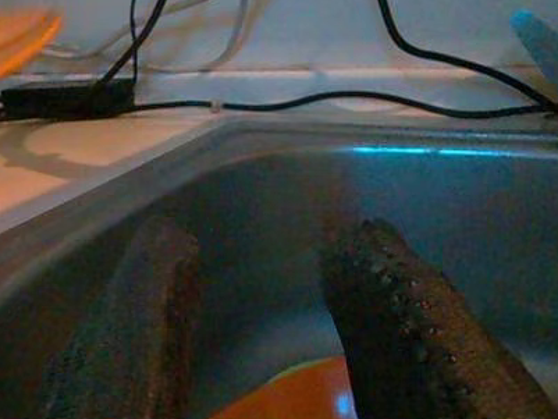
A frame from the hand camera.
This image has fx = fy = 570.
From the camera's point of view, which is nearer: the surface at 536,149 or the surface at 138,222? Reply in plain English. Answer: The surface at 138,222 is closest.
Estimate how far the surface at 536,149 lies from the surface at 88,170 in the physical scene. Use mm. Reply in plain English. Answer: About 299 mm apart.
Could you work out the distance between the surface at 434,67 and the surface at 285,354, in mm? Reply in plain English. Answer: Roughly 258 mm in a straight line.
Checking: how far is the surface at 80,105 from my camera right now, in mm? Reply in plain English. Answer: The depth is 533 mm.
